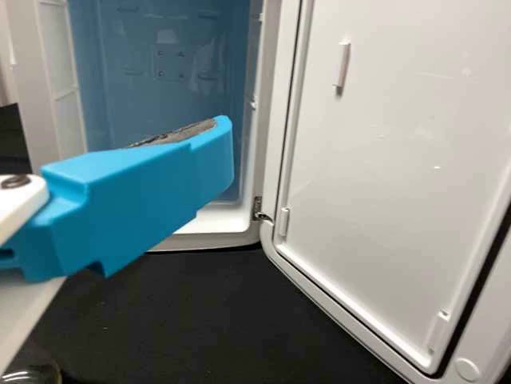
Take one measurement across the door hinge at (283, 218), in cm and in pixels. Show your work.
Physical size ≈ 3.6 cm
Opposite edges: (282, 236), (285, 206)
Size in pixels = sqrt((285 - 282)^2 + (236 - 206)^2) = 30 px
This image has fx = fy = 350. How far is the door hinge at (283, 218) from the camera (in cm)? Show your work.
Distance from the camera = focal length * physical size / size in pixels = 350 * 3.6 / 30 = 42.0 cm
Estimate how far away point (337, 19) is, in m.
0.293
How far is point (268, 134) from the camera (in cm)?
39.1
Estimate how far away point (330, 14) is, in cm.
29.8
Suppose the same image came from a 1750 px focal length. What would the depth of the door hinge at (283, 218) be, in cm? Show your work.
Distance from the camera = focal length * physical size / size in pixels = 1750 * 3.6 / 30 = 210.0 cm
